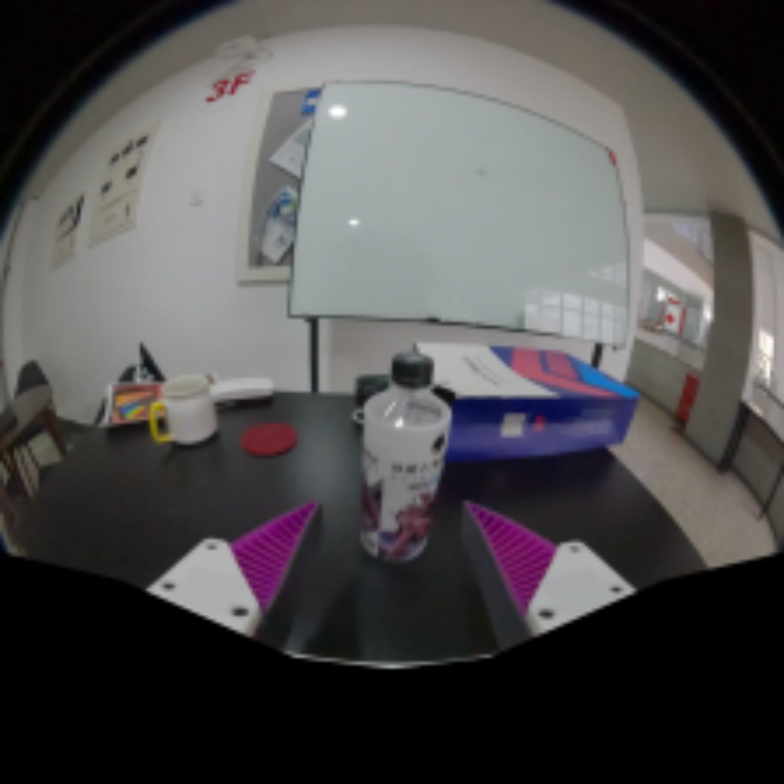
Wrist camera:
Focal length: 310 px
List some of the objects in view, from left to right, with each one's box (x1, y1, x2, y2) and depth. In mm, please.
1. black object: [21, 392, 704, 662]; 172 mm
2. black object: [140, 343, 168, 382]; 697 mm
3. white mug: [150, 374, 217, 444]; 366 mm
4. red round coaster: [242, 424, 298, 455]; 432 mm
5. glass whiteboard: [290, 84, 630, 346]; 766 mm
6. black object: [354, 374, 388, 406]; 520 mm
7. clear plastic bottle: [360, 354, 452, 560]; 209 mm
8. black object: [392, 350, 434, 388]; 210 mm
9. blue cardboard box: [416, 343, 637, 462]; 404 mm

